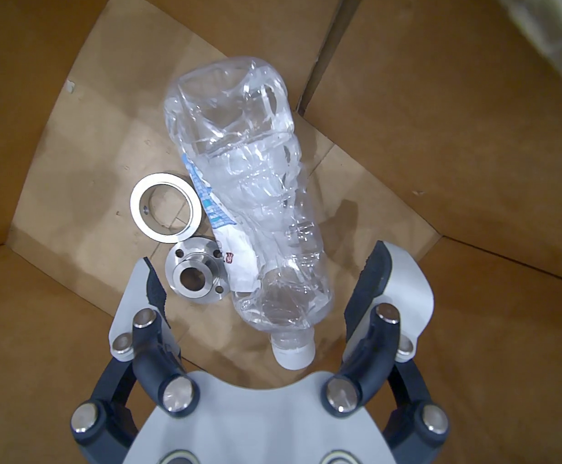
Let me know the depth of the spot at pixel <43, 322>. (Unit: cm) about 13.7 cm
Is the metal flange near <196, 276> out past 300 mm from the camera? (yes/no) no
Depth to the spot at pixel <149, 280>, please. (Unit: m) about 0.096 m
